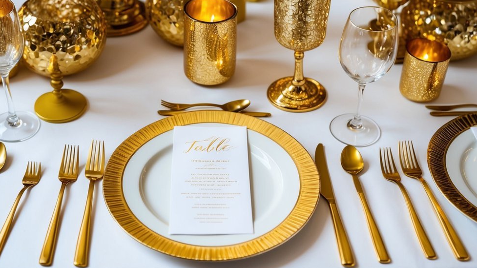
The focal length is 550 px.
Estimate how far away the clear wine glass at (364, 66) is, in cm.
85.4
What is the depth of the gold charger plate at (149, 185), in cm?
79.2
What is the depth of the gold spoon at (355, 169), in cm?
81.8
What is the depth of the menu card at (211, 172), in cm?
80.8
